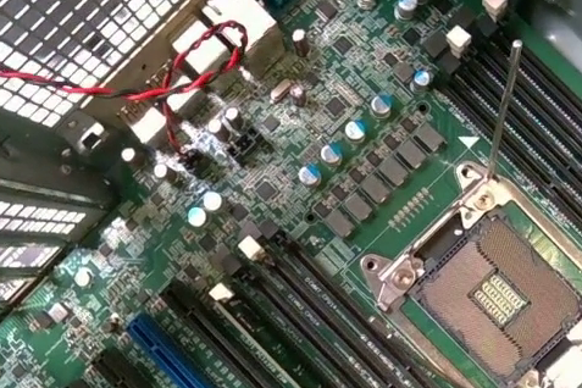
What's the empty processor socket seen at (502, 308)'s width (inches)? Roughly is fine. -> Best guess: 2 in.
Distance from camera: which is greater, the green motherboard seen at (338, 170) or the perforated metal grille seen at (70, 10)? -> It's the green motherboard.
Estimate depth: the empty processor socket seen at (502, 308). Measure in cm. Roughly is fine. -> Close to 20 cm.
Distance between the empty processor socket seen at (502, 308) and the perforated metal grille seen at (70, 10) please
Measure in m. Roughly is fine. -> It's about 0.19 m.
